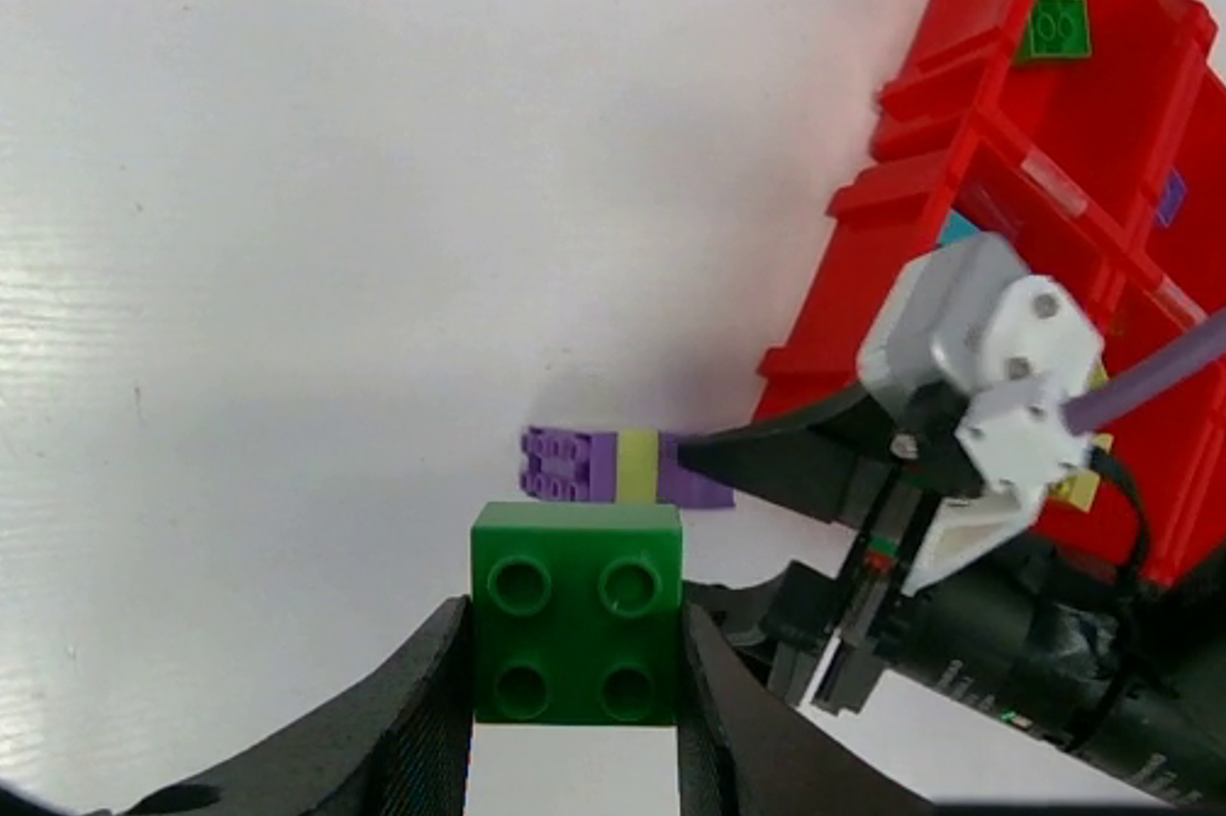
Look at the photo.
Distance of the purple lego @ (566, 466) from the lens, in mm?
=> Approx. 381 mm.
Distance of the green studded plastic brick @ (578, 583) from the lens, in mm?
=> Approx. 139 mm.
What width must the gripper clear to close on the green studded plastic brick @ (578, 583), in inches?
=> Approx. 1.2 in.
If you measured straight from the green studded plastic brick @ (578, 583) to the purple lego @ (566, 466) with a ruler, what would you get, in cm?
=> Approx. 24.3 cm.
